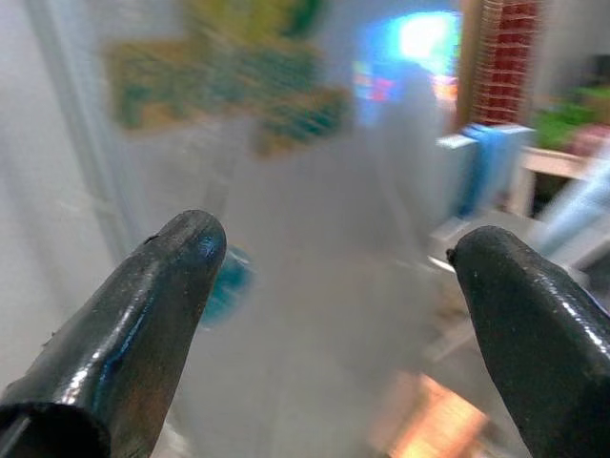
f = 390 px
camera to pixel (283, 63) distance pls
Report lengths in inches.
Pixel (283, 63) sits about 10.3 inches away.
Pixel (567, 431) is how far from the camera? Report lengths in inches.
Close to 2.4 inches.
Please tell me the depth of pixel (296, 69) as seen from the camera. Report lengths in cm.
The depth is 27.2 centimeters.
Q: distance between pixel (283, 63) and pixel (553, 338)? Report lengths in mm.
My estimate is 242 millimeters.
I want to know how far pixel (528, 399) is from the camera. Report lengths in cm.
The depth is 7.1 centimeters.
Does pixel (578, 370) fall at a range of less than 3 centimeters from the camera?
no
